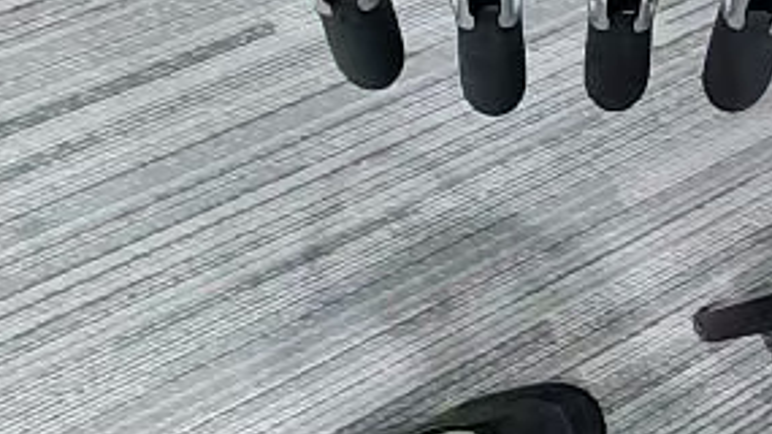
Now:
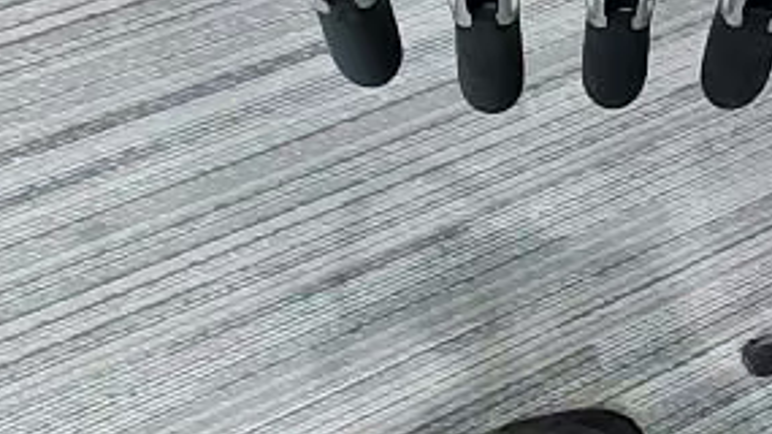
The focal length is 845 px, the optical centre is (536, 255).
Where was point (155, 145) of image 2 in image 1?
[90, 137]
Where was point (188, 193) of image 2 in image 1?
[127, 186]
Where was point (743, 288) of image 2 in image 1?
[693, 257]
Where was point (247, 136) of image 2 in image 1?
[186, 126]
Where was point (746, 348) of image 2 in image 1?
[697, 315]
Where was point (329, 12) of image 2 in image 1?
on the gripper
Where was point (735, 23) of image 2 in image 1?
on the gripper
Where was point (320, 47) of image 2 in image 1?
[257, 31]
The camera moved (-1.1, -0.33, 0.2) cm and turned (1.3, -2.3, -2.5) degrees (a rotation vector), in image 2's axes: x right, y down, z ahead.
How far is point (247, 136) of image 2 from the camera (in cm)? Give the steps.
Same point in image 1: (186, 126)
Lens distortion: small
Corrected for the turn = (186, 126) rotated by (-1.3, 2.3, 2.5) degrees = (232, 133)
Shift in x = 232 − 247 = -15 px
Pixels from centre = 232 − 536 = -304 px
Depth = (focal length × move right − pixels from centre × move ahead) / shift = (845 × (-1.1) − (-304) × 0.2) / (-15) = (-929.5 − (-60.8)) / (-15) = -868.7 / (-15) = 57.9 cm
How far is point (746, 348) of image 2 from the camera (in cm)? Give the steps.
Same point in image 1: (697, 315)
Lens distortion: small
Corrected for the turn = (697, 315) rotated by (-1.3, 2.3, 2.5) degrees = (730, 343)
Shift in x = 730 − 746 = -16 px
Pixels from centre = 730 − 536 = 194 px
Depth = (focal length × move right − pixels from centre × move ahead) / shift = (845 × (-1.1) − 194 × 0.2) / (-16) = (-929.5 − 38.8) / (-16) = -968.3 / (-16) = 60.5 cm
